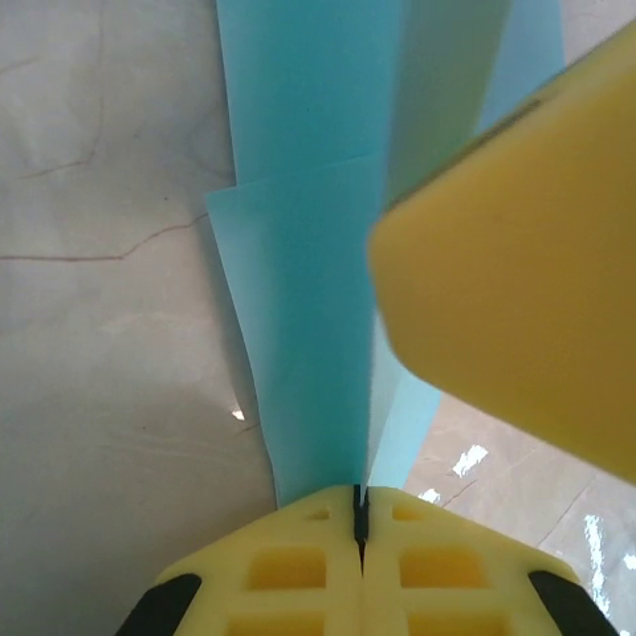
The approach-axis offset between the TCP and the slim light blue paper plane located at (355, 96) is 0.031 m.
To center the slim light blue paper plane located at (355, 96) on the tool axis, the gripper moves 0.001 m left and 0.068 m up.
